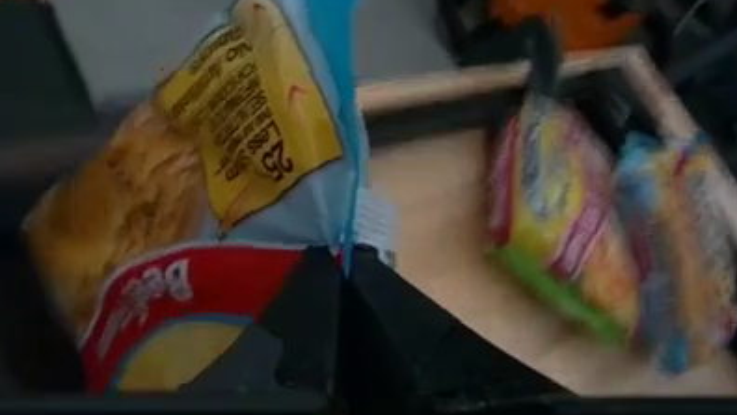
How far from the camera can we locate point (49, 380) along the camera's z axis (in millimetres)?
181

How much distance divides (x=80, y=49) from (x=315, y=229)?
4.190 feet

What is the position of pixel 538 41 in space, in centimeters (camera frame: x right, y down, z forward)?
(11.6, -11.5, 43.0)

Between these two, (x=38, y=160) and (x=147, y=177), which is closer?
(x=147, y=177)

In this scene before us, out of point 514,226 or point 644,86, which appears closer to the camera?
point 514,226

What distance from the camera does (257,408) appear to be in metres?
0.035

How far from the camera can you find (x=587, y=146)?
40.1 centimetres

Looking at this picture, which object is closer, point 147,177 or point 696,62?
point 147,177

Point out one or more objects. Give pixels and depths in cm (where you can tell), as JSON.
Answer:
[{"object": "blue-labelled Maruchan packet", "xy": [227, 151], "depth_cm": 12.3}, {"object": "label", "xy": [244, 306]}]

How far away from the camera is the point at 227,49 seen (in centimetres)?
12.6

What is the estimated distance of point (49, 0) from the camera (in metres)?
1.181

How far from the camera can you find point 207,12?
57.07 inches

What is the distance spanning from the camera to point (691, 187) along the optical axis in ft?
1.327

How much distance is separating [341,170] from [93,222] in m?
0.084

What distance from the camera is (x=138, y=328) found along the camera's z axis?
0.127m

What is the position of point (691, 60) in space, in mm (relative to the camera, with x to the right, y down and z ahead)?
(1268, -588, 2540)

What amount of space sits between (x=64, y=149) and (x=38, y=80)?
106.8cm

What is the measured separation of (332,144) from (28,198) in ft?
0.424
